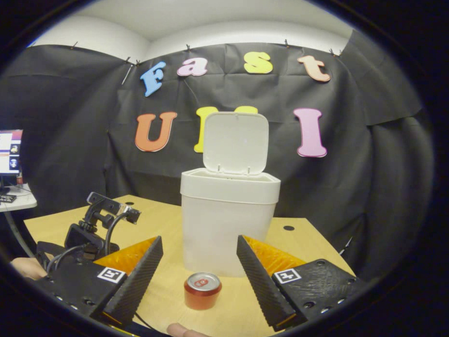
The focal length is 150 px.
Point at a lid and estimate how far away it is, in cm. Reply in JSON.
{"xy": [236, 140], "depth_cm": 44.0}
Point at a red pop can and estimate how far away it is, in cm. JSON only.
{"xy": [203, 285], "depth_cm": 20.9}
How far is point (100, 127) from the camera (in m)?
0.951
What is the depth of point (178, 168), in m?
0.893
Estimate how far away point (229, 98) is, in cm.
80.1
